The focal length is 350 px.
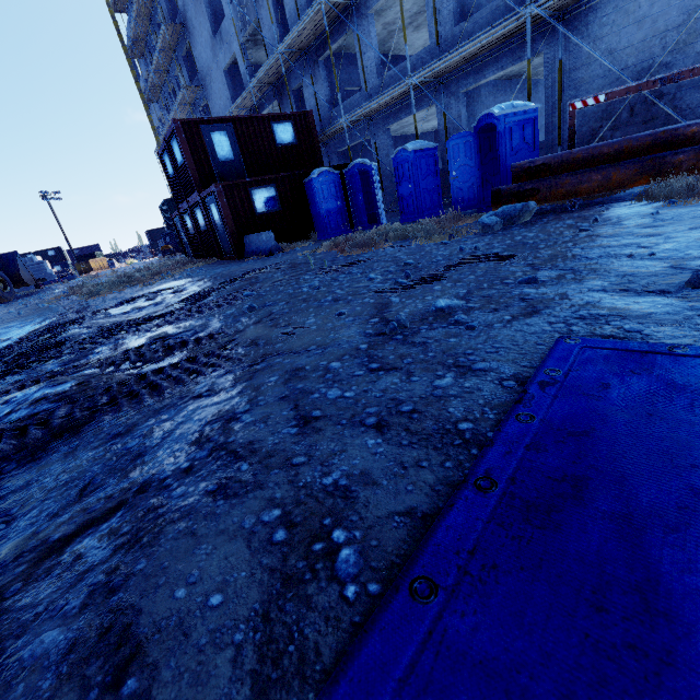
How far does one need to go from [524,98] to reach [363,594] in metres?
19.2

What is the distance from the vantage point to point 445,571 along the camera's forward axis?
894mm

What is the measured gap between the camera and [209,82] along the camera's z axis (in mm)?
27734

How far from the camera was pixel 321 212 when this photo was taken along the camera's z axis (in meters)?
13.0

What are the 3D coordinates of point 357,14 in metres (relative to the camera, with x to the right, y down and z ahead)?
(0.29, -13.69, 14.30)

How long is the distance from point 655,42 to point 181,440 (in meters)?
12.6

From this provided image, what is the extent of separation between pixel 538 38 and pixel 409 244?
8301 millimetres

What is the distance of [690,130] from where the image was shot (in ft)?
19.5

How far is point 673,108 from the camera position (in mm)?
8242

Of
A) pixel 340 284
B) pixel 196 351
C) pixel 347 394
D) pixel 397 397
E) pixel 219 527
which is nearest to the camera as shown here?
pixel 219 527

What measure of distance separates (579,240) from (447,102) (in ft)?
37.3

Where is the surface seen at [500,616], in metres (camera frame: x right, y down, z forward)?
(0.33, 0.59, 0.78)

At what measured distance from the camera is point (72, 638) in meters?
0.96

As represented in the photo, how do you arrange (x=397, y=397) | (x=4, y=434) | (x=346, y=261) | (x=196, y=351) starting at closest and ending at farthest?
(x=397, y=397) < (x=4, y=434) < (x=196, y=351) < (x=346, y=261)

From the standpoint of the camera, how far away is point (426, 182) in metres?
11.7

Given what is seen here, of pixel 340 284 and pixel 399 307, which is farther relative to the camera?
pixel 340 284

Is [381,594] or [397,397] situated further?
[397,397]

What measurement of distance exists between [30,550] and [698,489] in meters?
2.36

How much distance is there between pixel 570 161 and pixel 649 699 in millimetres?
8301

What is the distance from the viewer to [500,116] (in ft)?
27.2

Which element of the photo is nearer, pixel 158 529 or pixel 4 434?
pixel 158 529

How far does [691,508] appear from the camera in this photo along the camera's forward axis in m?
0.91

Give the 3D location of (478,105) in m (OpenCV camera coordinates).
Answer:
(4.89, -9.30, 13.31)
